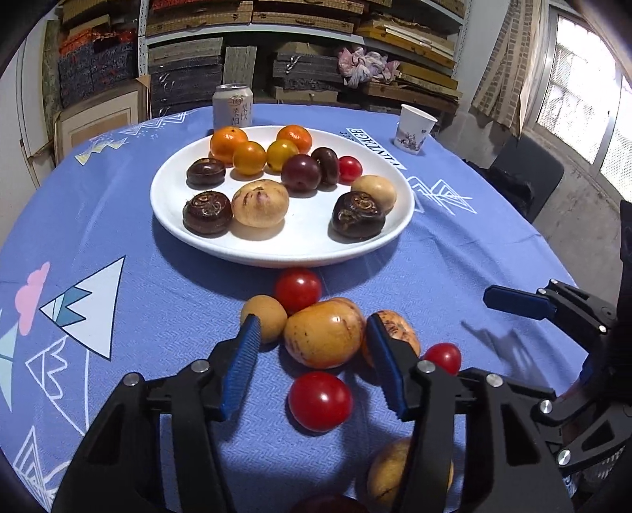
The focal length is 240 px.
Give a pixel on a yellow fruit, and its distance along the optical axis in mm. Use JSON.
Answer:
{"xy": [324, 334], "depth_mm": 114}

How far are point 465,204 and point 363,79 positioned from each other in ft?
3.725

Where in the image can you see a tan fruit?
[395, 473]

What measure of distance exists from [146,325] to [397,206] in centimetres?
23.3

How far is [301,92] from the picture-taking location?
43.22 inches

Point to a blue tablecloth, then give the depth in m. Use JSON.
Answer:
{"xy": [119, 221], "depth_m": 0.192}

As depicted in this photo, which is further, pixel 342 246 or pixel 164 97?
pixel 164 97

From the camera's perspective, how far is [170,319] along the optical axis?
0.459 ft

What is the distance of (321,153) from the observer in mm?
231

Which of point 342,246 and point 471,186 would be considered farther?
point 471,186

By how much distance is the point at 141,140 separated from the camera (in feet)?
1.080

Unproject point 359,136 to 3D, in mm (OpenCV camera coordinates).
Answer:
(91, -238, 421)

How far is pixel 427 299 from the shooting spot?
7.15 inches

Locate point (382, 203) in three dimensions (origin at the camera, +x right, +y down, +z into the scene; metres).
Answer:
(0.064, -0.051, 0.210)

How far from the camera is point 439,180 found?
34.5cm

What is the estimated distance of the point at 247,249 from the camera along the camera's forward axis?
0.178 metres

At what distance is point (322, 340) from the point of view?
0.114 meters

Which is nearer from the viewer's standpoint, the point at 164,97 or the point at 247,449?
the point at 247,449

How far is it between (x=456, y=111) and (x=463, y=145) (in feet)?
0.891

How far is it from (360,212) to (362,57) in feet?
4.363
